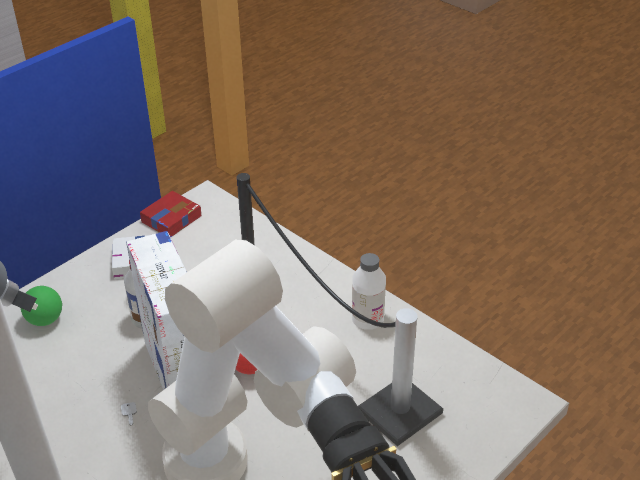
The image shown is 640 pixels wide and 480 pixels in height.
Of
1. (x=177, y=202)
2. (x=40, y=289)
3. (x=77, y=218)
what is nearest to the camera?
(x=40, y=289)

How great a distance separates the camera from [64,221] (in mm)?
1912

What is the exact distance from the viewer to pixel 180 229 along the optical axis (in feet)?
5.786

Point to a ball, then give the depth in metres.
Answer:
(45, 308), 1.540 metres

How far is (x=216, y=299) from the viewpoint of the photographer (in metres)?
1.022

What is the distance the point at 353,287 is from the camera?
5.018ft

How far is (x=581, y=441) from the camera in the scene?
2.129 meters

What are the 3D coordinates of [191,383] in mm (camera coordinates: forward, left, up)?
(1179, 160, -178)

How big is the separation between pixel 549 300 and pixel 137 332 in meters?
1.278

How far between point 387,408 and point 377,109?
1895mm

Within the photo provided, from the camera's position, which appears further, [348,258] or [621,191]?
[621,191]

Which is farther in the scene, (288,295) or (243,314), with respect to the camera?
(288,295)

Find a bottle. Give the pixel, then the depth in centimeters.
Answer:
[368,291], 151.1 centimeters

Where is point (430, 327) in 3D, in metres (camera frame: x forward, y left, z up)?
(1.569, -0.183, -0.145)

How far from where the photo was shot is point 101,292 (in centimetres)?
164.1

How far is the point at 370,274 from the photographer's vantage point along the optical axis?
59.17 inches

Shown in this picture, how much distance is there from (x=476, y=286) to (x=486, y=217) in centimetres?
29.8

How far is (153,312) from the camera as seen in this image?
131.7 centimetres

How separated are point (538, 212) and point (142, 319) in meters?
1.578
